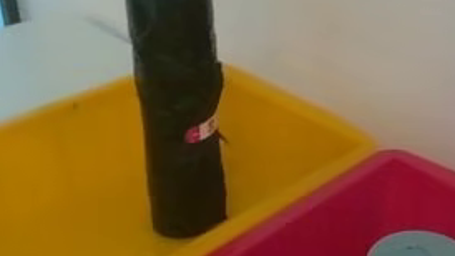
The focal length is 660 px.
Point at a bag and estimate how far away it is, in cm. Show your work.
Pixel: (178, 103)
Edges: (140, 105), (221, 95)
Size in pixels = √((221 − 140)² + (105 − 95)²) = 82 px
Actual size ≈ 4.4 cm
Depth = focal length × actual size / size in pixels = 660 × 4.4 / 82 = 35.4 cm
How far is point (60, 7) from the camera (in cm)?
72.1
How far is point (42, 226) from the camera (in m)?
0.414
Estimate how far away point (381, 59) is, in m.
0.416
